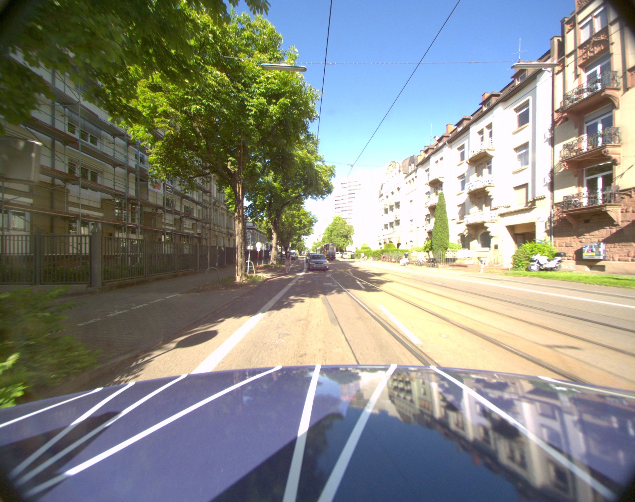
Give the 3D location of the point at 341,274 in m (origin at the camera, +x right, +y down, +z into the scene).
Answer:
(1.67, 1.55, 16.10)

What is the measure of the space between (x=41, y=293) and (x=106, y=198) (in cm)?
992

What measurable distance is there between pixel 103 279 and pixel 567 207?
26823 millimetres

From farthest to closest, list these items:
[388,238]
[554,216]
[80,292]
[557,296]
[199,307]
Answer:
[388,238] > [554,216] > [557,296] > [80,292] > [199,307]

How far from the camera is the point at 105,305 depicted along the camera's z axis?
6.86 metres

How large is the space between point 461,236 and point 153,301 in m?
30.7

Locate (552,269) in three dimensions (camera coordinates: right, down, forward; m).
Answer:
(16.53, 1.14, 15.74)

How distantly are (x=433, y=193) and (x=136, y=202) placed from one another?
3390 centimetres

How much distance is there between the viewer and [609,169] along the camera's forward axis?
16.1m

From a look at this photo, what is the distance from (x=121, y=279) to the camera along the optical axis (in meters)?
9.03

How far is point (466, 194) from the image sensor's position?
2594cm

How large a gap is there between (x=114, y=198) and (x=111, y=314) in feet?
43.5

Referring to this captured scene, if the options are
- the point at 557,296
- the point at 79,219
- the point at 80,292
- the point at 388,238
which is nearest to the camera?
the point at 80,292

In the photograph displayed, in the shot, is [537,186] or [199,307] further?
[537,186]

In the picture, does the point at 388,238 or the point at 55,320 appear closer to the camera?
the point at 55,320

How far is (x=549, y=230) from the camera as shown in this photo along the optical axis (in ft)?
55.8

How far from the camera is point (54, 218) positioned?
37.2 feet

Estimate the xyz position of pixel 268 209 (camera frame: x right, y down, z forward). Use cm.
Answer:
(-484, -424, 2146)

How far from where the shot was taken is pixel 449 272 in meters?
18.4

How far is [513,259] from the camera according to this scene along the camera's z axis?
16645 millimetres

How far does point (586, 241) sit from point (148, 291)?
83.5ft

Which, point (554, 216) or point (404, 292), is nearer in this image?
point (404, 292)

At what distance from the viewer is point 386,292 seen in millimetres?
9195
